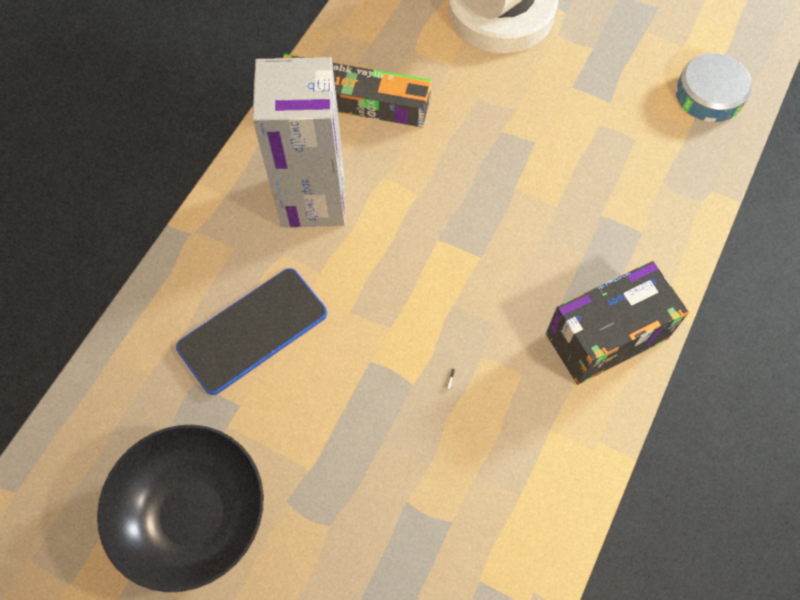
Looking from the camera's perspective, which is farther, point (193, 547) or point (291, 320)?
point (291, 320)

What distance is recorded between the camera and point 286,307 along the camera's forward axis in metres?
0.93

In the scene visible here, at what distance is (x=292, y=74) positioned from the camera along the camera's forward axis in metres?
0.81

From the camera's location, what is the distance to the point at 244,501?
32.90 inches

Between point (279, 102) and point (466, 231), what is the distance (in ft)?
0.93

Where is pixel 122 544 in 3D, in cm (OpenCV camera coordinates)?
(-26.5, 23.4, 80.6)

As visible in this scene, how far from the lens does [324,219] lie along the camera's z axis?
96.4cm

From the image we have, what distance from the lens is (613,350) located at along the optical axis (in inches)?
32.91

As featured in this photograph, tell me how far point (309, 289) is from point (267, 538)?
0.886 feet

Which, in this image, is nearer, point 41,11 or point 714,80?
point 714,80

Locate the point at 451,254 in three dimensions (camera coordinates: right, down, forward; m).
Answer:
(0.059, -0.052, 0.964)

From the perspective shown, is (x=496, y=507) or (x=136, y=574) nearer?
(x=136, y=574)

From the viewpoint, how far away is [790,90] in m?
1.83

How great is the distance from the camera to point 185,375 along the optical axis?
2.967 ft

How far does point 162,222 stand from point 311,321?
0.88 metres

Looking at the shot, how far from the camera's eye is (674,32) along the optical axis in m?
1.10

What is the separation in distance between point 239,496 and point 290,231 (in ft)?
1.01
